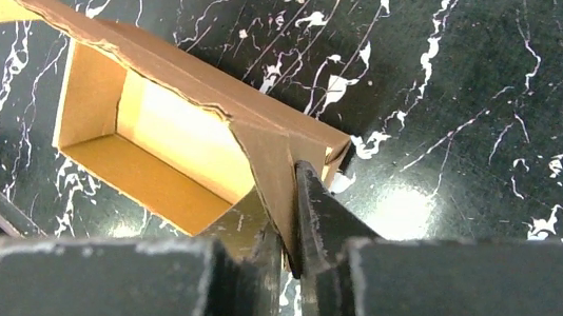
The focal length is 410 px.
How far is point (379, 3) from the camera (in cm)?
25.9
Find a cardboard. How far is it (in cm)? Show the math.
Location: (173, 132)
Edge pixels: (92, 173), (161, 39)
Apparent size = √((161 - 92)² + (173 - 39)²) = 151 px
Physical size ≈ 10.5 cm
Distance = focal length × physical size / apparent size = 410 × 10.5 / 151 = 28.5 cm
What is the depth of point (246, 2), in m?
0.296
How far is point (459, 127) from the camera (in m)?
0.245
